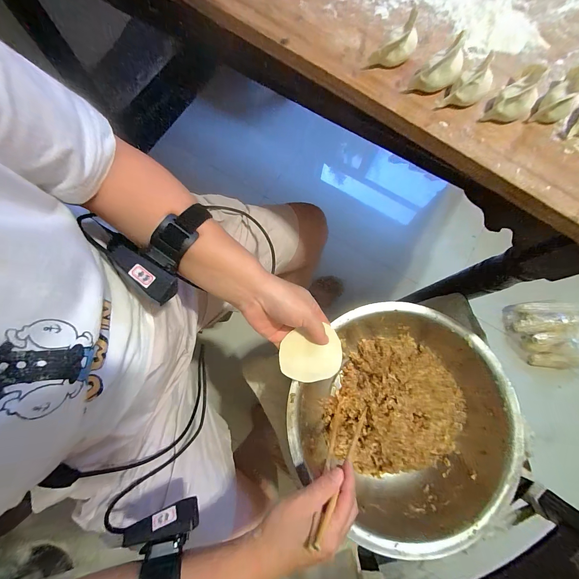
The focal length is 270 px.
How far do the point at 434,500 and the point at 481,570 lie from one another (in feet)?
0.459

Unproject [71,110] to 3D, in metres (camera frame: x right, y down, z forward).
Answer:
(-0.174, -0.143, 0.215)

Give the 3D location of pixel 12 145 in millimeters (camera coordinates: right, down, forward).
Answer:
(-190, -99, 185)

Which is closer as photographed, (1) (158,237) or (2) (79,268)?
(2) (79,268)

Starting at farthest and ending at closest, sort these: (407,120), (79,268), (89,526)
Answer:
(89,526)
(407,120)
(79,268)

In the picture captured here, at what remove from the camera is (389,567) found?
49.0 centimetres

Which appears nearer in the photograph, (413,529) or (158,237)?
(158,237)

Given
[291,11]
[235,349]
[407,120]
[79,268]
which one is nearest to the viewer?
[79,268]

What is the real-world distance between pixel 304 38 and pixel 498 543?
0.788 metres

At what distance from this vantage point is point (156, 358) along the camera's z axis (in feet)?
1.123

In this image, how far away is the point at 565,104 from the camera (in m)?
0.239

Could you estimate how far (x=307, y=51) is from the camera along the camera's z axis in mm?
270

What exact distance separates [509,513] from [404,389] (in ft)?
1.122

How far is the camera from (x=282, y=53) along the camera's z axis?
0.908 feet

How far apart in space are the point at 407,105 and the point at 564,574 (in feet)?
2.168

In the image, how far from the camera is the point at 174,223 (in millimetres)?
275

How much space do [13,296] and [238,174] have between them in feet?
6.573

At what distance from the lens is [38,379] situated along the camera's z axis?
191 mm

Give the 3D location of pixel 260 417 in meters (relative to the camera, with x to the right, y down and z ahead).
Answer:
(-0.083, 0.361, 0.762)

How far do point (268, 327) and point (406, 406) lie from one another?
0.282m

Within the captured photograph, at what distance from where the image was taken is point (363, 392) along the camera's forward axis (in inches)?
18.43

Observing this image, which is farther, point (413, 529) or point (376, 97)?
point (413, 529)

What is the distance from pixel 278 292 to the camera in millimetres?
302
